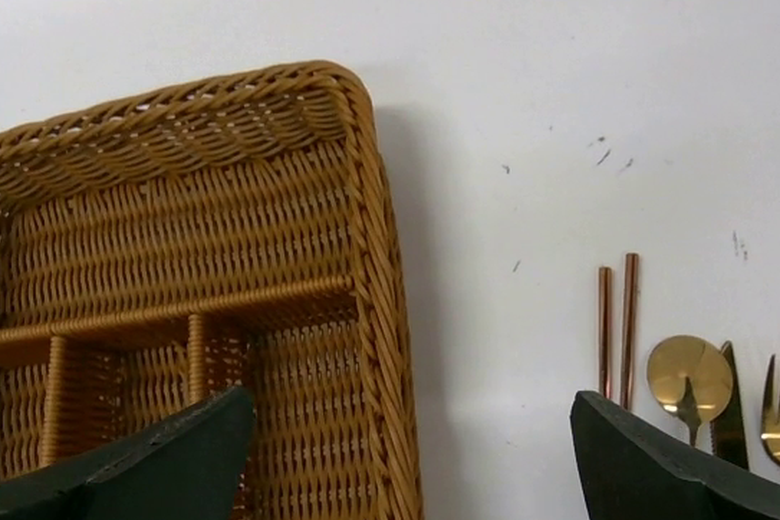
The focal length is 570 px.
the spoon at x=691, y=378 how wide
Give it in cm. Roughly is fine. Leave out the unit. Answer: 4
The brown wicker tray at x=174, y=244 is how far from the knife at x=729, y=441, in cm? Roughly is fine. Leave out the unit. Answer: 34
The spoon at x=691, y=378 and the brown wicker tray at x=174, y=244: which of them is farther from the lens? Answer: brown wicker tray
